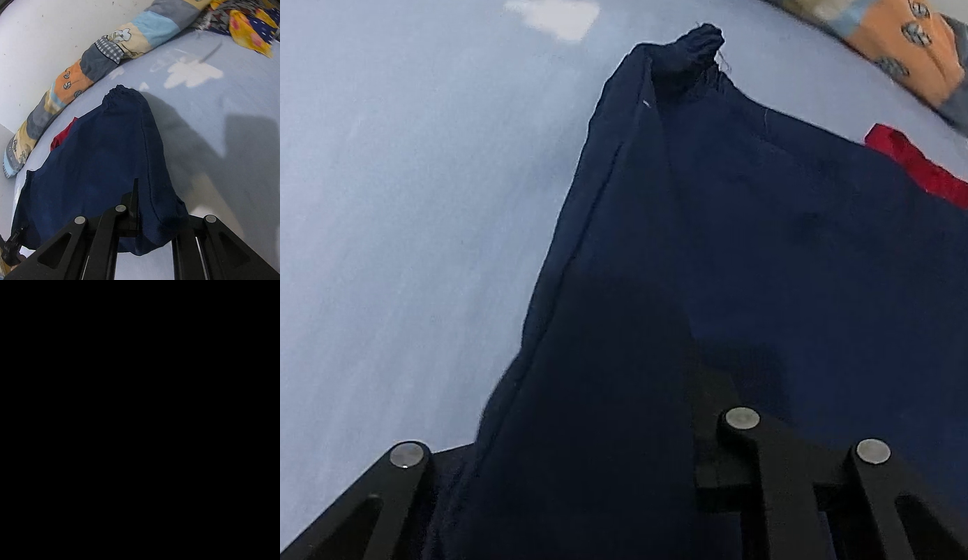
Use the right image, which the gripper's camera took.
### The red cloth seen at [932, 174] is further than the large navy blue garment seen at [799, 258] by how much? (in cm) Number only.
9.2

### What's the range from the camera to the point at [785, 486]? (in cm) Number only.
6.3

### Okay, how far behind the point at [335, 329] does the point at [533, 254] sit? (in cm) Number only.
4.0

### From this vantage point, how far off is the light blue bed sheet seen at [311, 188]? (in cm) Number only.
15.2

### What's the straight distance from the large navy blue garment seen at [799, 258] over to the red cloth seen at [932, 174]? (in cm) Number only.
21.0

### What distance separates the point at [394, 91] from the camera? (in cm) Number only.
19.3

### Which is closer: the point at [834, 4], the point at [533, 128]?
point at [533, 128]

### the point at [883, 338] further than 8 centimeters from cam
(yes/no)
Yes

